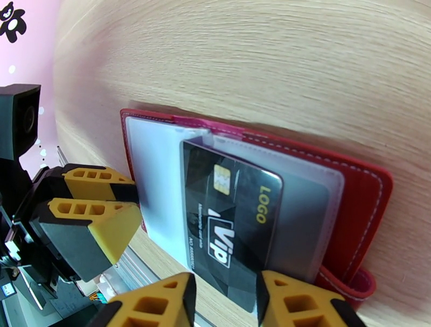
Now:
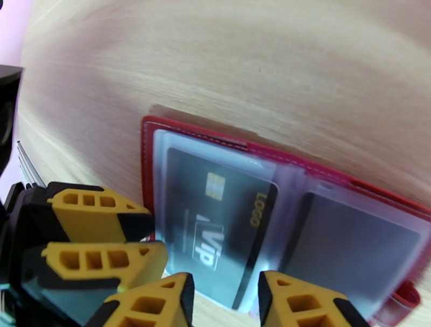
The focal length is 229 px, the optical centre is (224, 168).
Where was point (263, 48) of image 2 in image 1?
[179, 47]
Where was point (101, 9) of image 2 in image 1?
[98, 34]
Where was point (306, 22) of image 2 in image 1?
[202, 15]
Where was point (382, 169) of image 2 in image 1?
[281, 129]
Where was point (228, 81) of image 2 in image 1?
[164, 77]
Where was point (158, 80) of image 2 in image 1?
[131, 85]
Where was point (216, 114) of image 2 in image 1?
[161, 104]
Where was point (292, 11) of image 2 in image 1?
[194, 9]
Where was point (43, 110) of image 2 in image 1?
[73, 117]
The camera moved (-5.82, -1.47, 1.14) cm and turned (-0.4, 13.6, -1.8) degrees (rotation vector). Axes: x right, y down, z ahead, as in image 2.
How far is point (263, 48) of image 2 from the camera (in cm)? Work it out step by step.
Match in image 1: (179, 47)
Lens distortion: too large to triangulate
Estimated depth ≈ 8.0 cm
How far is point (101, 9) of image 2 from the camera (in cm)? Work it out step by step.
Match in image 1: (98, 34)
Lens distortion: too large to triangulate
Estimated depth ≈ 11.6 cm
